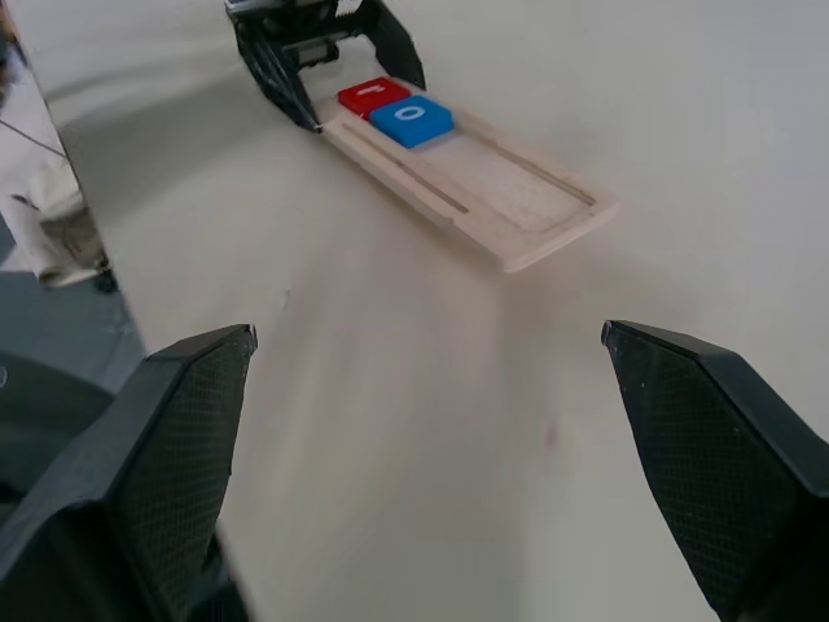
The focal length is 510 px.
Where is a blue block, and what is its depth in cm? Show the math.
Position in the image: (412, 119)
Opposite edges: (382, 131), (447, 110)
Size in the image = sqrt((447 - 382)^2 + (131 - 110)^2) = 68 px
Physical size: about 3.8 cm
Distance from the camera = focal length * physical size / size in the image = 510 * 3.8 / 68 = 28.5 cm
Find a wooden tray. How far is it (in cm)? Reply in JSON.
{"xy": [473, 180], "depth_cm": 23.8}
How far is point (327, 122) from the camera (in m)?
0.285
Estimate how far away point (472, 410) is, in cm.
17.6
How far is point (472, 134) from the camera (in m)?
0.266
